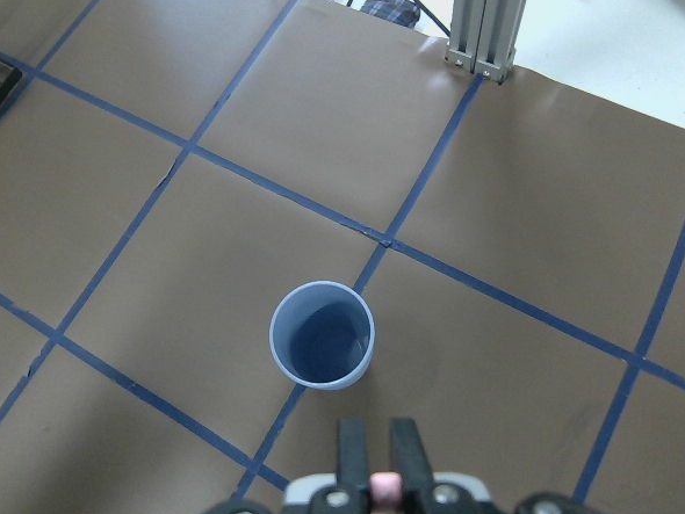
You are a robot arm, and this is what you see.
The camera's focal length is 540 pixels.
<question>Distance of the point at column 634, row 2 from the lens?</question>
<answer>Somewhere near 66.7 cm.</answer>
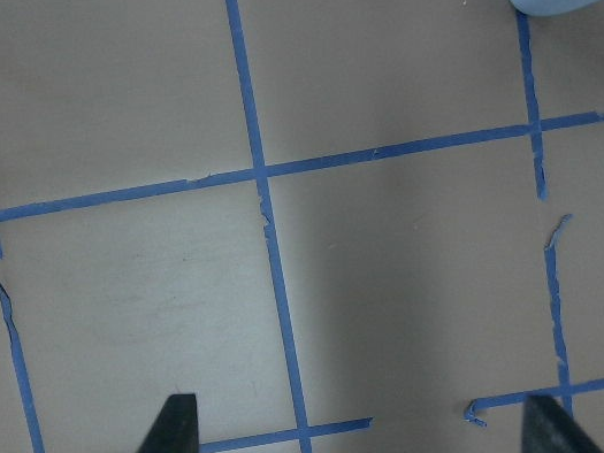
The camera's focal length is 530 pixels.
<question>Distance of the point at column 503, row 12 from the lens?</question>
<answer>Somewhere near 44.3 cm.</answer>
